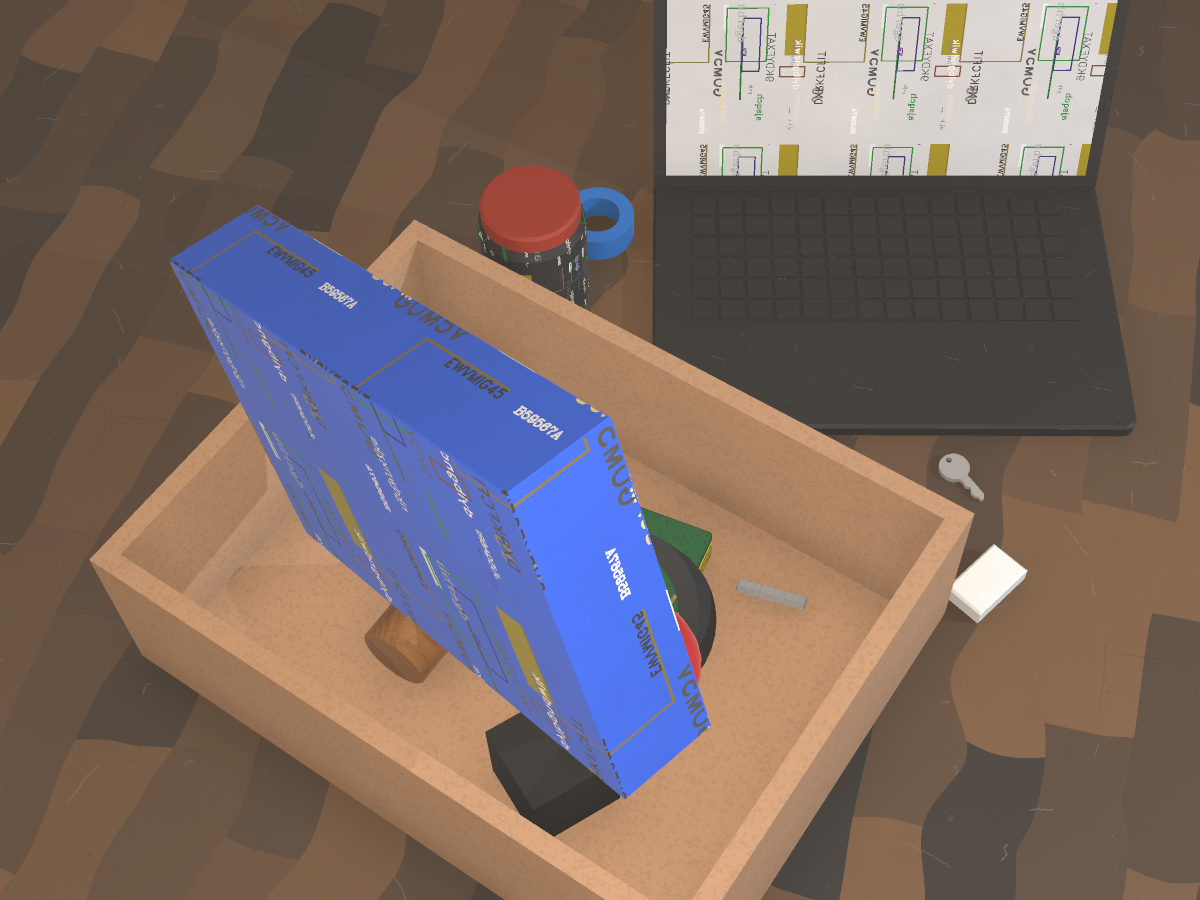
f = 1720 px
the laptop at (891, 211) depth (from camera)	124 cm
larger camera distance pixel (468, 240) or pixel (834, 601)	pixel (468, 240)
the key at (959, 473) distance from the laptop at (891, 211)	22 cm
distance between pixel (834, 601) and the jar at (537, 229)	31 cm
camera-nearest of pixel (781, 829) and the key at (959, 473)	pixel (781, 829)
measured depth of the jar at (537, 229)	112 cm
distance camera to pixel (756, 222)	123 cm
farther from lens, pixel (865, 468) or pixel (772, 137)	pixel (772, 137)
